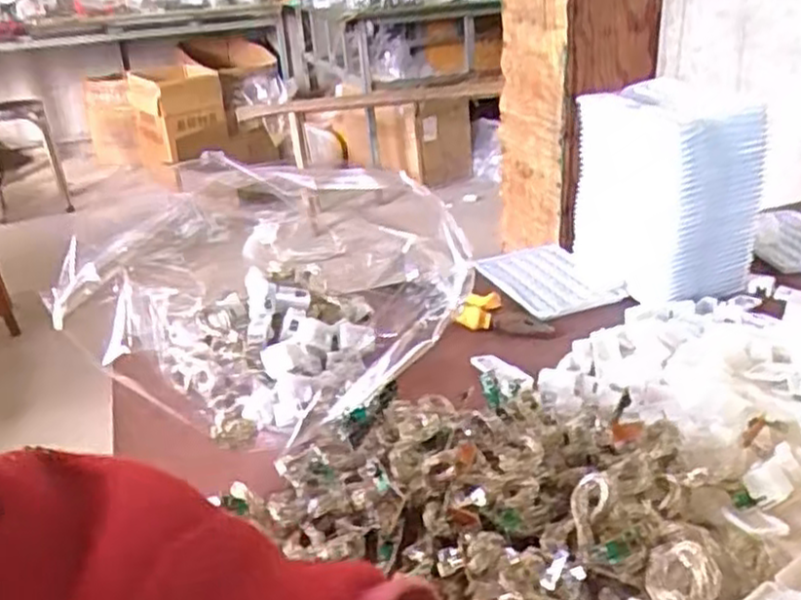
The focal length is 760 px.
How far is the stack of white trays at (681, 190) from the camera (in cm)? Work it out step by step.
Edge pixels: (670, 78), (670, 300)
Actual size ≈ 19.2 cm
Apparent size = 300 − 78 = 222 px
Depth = focal length × actual size ÷ apparent size = 760 × 19.2 ÷ 222 = 65.7 cm
